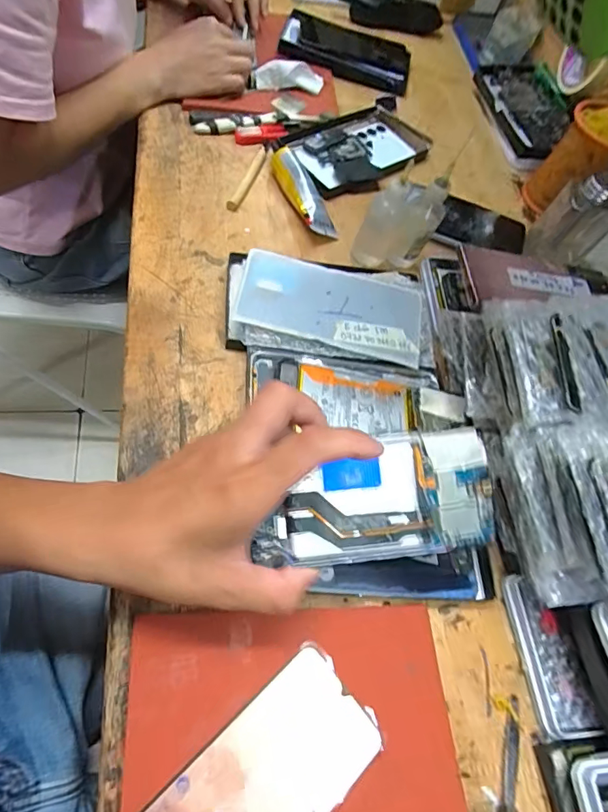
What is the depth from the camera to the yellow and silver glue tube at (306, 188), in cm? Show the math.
Edges: (279, 149), (332, 239)
Physical size across the line of sight ≈ 11.4 cm
Size in pixels = √((332 - 279)² + (239 - 149)²) = 104 px
Focal length ≈ 470 px
Distance = focal length × physical size / size in pixels = 470 × 11.4 / 104 = 51.5 cm
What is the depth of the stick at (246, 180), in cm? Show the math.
Edges: (267, 150), (229, 211)
Physical size across the line of sight ≈ 8.0 cm
Size in pixels = √((267 - 229)² + (211 - 150)²) = 72 px
Distance = focal length × physical size / size in pixels = 470 × 8.0 / 72 = 52.2 cm
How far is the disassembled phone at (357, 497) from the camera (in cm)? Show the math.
Edges: (254, 537), (493, 511)
Physical size across the line of sight ≈ 14.4 cm
Size in pixels = √((493 - 254)² + (537 - 511)²) = 240 px
Distance = focal length × physical size / size in pixels = 470 × 14.4 / 240 = 28.2 cm
